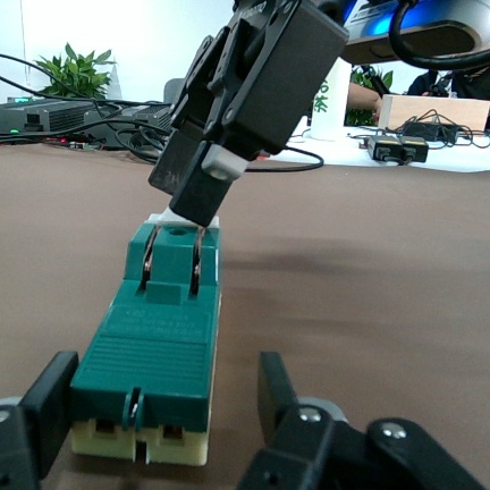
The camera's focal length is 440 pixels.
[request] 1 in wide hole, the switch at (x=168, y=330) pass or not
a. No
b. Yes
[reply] a. No
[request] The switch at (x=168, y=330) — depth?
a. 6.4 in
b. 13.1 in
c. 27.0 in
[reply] a. 6.4 in
